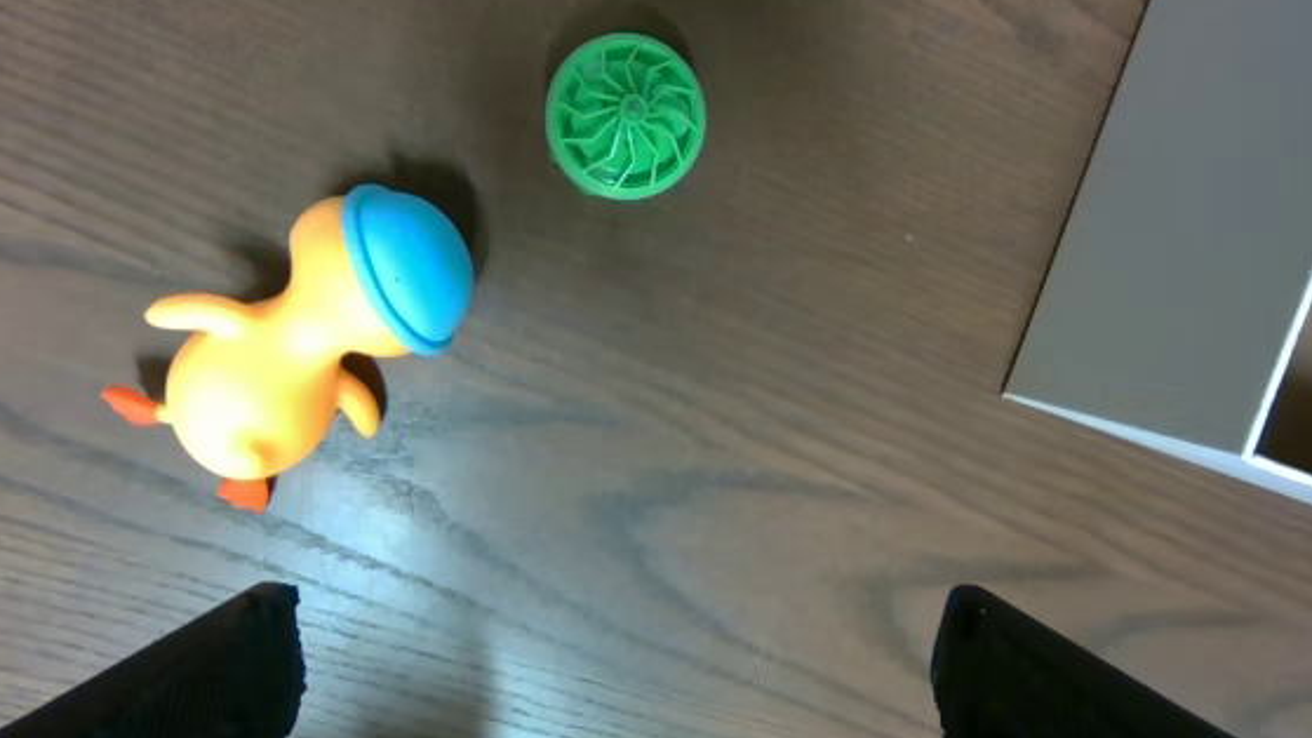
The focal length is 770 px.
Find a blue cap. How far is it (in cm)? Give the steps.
Pixel: (405, 245)
Edge pixels: (373, 184), (451, 340)
Apparent size = √((451 - 373)² + (340 - 184)²) = 174 px
Actual size ≈ 5.0 cm
Depth = focal length × actual size / apparent size = 770 × 5.0 / 174 = 22.1 cm
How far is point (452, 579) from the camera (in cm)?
27.8
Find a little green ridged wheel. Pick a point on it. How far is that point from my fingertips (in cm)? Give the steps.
Where the fingertips would meet: at (599, 627), depth ≈ 9.5 cm
Little green ridged wheel: at (626, 106), depth ≈ 23.8 cm
Forward = object depth - fingertip depth = 23.8 - 9.5 = 14.3 cm
Right of the fingertips ≈ 0.7 cm
Down from the fingertips ≈ -11.2 cm
Straight-line distance = √(forward² + right² + down²) = √(14.3² + 0.7² + (-11.2)²) = 18.2 cm
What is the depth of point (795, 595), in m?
0.30
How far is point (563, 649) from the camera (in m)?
0.29
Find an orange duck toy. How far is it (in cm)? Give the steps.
Pixel: (375, 299)
Edge pixels: (174, 429), (460, 236)
Apparent size = √((460 - 174)² + (429 - 236)²) = 345 px
Actual size ≈ 10.0 cm
Depth = focal length × actual size / apparent size = 770 × 10.0 / 345 = 22.3 cm
